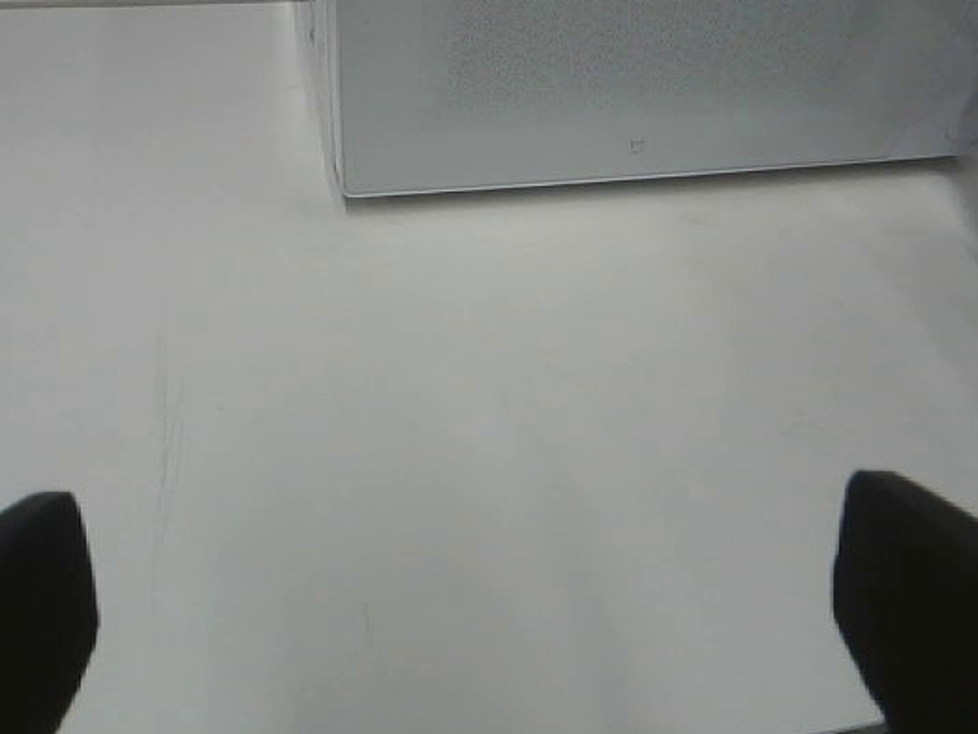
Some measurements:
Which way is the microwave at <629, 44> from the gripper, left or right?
Right, judging by the image.
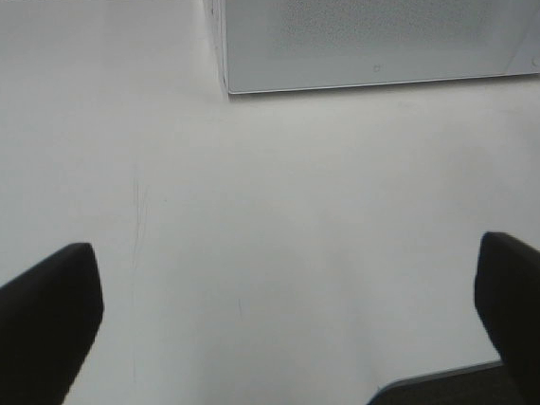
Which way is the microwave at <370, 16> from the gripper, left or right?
Right, judging by the image.
